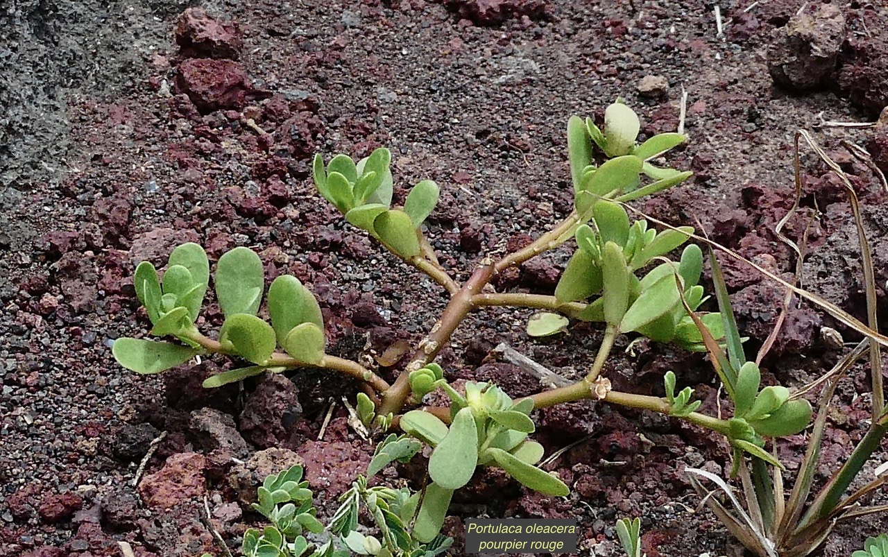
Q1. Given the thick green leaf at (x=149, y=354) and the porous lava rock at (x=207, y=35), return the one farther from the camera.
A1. the porous lava rock

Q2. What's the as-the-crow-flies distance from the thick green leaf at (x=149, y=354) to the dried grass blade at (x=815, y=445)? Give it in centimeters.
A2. roughly 17.3 centimeters

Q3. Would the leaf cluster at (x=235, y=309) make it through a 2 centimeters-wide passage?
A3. no

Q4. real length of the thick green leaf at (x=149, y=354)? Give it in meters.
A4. roughly 0.022 meters

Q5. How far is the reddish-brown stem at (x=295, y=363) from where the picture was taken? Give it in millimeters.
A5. roughly 356 millimeters

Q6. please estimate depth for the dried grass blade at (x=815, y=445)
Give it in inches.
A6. roughly 13.4 inches

